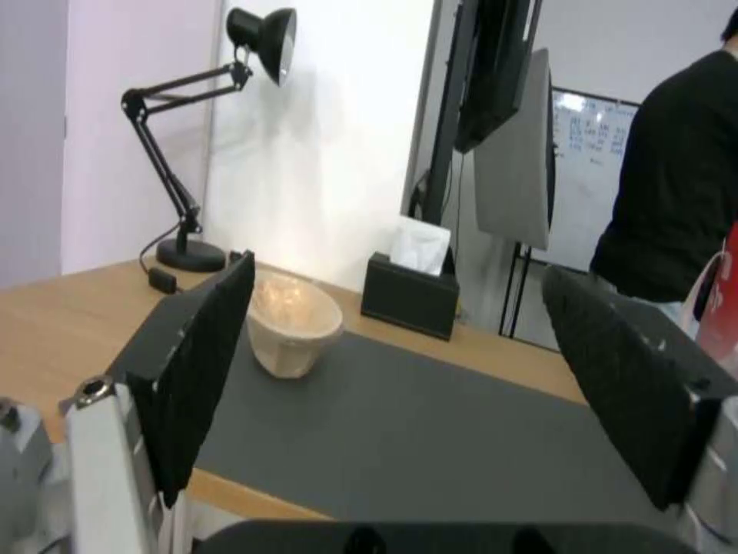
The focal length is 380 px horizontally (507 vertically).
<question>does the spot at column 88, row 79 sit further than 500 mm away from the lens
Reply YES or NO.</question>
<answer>YES.</answer>
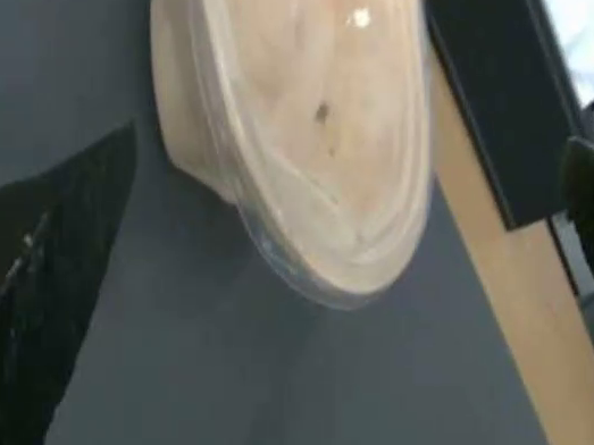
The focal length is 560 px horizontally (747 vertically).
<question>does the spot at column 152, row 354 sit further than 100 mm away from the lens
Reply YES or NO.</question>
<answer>YES.</answer>
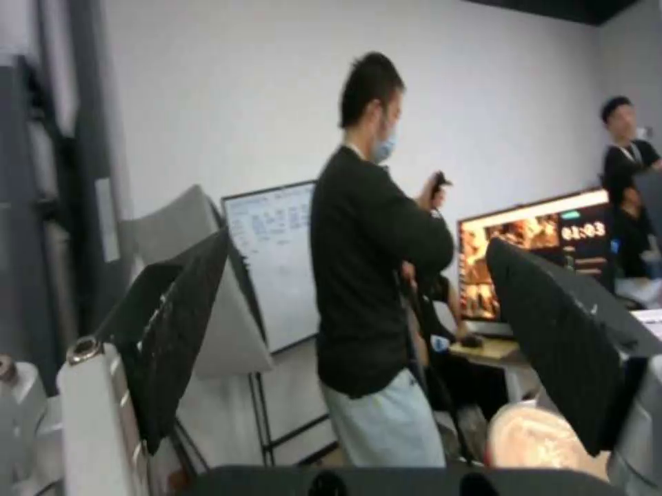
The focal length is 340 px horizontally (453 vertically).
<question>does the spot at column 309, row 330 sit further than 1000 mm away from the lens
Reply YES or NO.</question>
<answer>YES.</answer>
